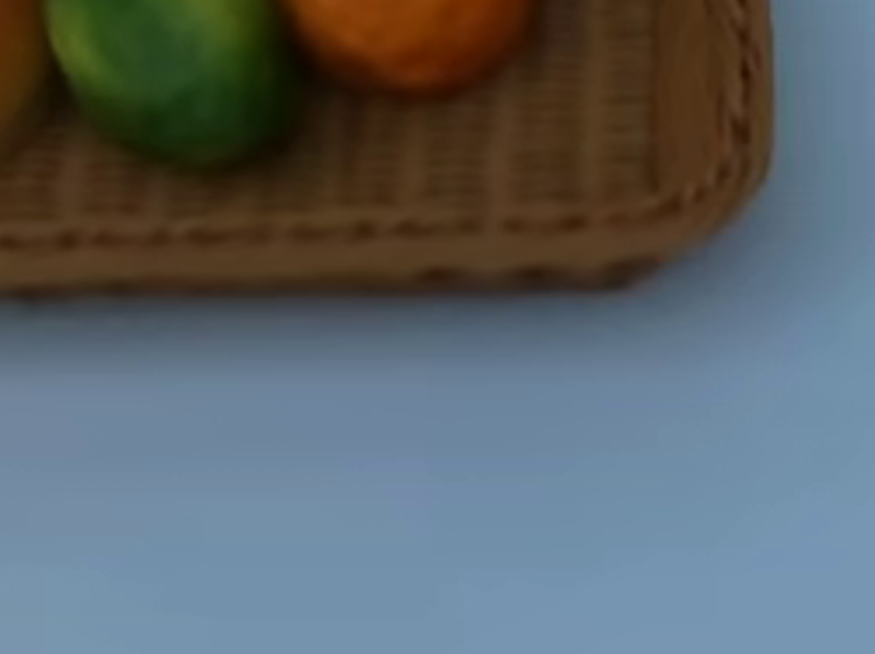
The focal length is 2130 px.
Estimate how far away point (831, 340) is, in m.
0.566
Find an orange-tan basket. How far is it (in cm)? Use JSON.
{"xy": [610, 148], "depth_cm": 60.0}
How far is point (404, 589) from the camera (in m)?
0.526
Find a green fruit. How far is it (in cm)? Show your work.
Pixel: (169, 43)
Endpoints: (66, 80), (276, 11)
Size in pixels = √((276 - 66)² + (80 - 11)²) = 221 px
True size ≈ 5.7 cm
Depth = focal length × true size / size in pixels = 2130 × 5.7 / 221 = 54.9 cm
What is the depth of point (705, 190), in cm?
52.0
